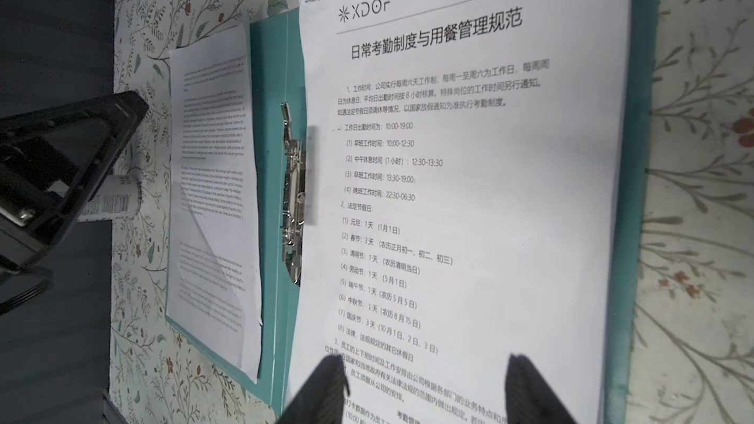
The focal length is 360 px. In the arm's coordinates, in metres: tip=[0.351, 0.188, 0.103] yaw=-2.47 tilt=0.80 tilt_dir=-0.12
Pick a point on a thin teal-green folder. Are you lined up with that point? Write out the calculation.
Thin teal-green folder: at (277, 54)
Spot straight below the gripper: (532, 299)
Offset right in the image ≈ -0.210 m
Offset up in the image ≈ 0.157 m
Image right, in the arm's axes = (cos(yaw), sin(yaw)) = (cos(-2.47), sin(-2.47)) = (-0.783, -0.622)
Image up, in the arm's axes = (-sin(yaw), cos(yaw)) = (0.622, -0.783)
Move = offset right × image right + offset up × image up = -0.210 × (-0.783, -0.622) + 0.157 × (0.622, -0.783) = (0.262, 0.008) m
Goal = tip + move = (0.351, 0.188) + (0.262, 0.008) = (0.613, 0.196) m
Distance to move = √(0.262² + 0.008²) = 0.262 m
Lined up (within 0.02 m)? 0.262 ≥ 0.02, so no
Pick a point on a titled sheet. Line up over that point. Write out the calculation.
Titled sheet: at (467, 50)
Spot straight below the gripper: (532, 299)
Offset right in the image ≈ -0.030 m
Offset up in the image ≈ 0.116 m
Image right, in the arm's axes = (cos(yaw), sin(yaw)) = (cos(-2.47), sin(-2.47)) = (-0.783, -0.622)
Image up, in the arm's axes = (-sin(yaw), cos(yaw)) = (0.622, -0.783)
Move = offset right × image right + offset up × image up = -0.030 × (-0.783, -0.622) + 0.116 × (0.622, -0.783) = (0.096, -0.072) m
Goal = tip + move = (0.351, 0.188) + (0.096, -0.072) = (0.447, 0.116) m
Distance to move = √(0.096² + (-0.072)²) = 0.120 m
Lined up before the move (within 0.02 m)? 0.120 ≥ 0.02, so no
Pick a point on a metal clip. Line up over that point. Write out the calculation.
Metal clip: at (291, 227)
Spot straight below the gripper: (532, 299)
Offset right in the image ≈ -0.179 m
Offset up in the image ≈ 0.024 m
Image right, in the arm's axes = (cos(yaw), sin(yaw)) = (cos(-2.47), sin(-2.47)) = (-0.783, -0.622)
Image up, in the arm's axes = (-sin(yaw), cos(yaw)) = (0.622, -0.783)
Move = offset right × image right + offset up × image up = -0.179 × (-0.783, -0.622) + 0.024 × (0.622, -0.783) = (0.155, 0.093) m
Goal = tip + move = (0.351, 0.188) + (0.155, 0.093) = (0.506, 0.281) m
Distance to move = √(0.155² + 0.093²) = 0.181 m
Lined up before the move (within 0.02 m)? 0.181 ≥ 0.02, so no
